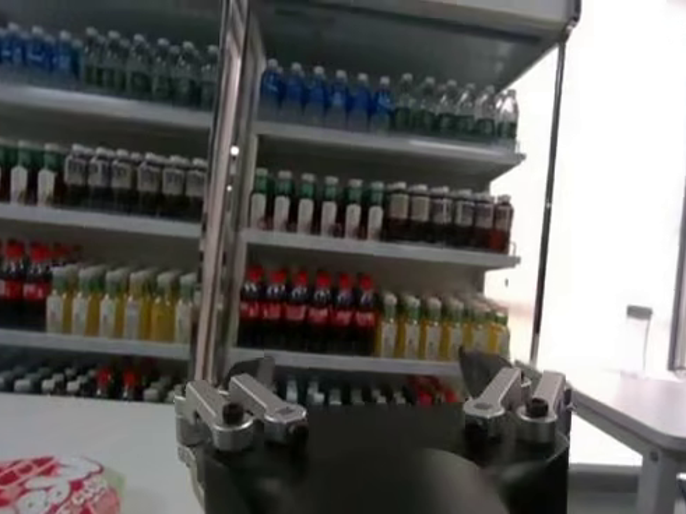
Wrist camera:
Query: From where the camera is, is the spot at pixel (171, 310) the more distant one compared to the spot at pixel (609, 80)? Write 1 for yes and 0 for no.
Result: 0
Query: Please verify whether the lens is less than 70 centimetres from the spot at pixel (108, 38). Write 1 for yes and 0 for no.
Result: 0
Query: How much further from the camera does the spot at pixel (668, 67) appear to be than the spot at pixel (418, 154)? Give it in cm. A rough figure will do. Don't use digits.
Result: Fifty-seven centimetres.
